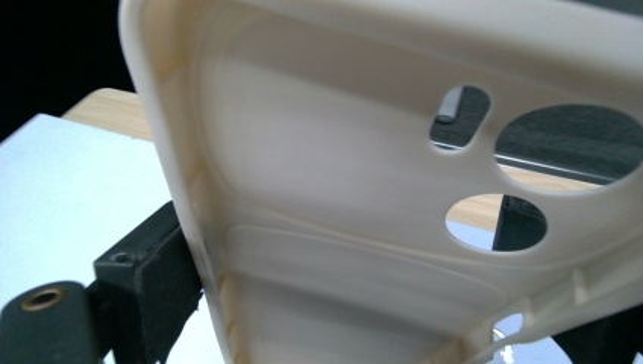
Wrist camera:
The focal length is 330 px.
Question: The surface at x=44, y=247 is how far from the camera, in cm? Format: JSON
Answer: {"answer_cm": 35.3}

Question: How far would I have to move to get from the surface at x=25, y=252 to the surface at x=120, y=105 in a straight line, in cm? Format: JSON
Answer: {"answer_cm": 25.2}

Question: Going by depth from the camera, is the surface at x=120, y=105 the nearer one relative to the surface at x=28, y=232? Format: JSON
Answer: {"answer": false}

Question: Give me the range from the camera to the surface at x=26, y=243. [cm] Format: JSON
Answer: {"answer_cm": 36.1}

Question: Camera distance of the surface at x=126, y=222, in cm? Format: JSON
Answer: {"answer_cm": 35.5}

